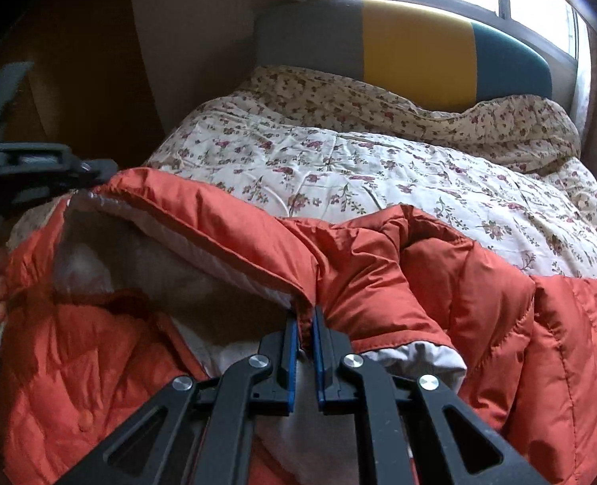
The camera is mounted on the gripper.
The photo places the surface at (158, 92) at a depth of 120.0 cm.
Between the surface at (372, 124) and the surface at (181, 353), the more distant from the lens is the surface at (372, 124).
The camera is separated from the surface at (254, 321) by 12.0 cm.
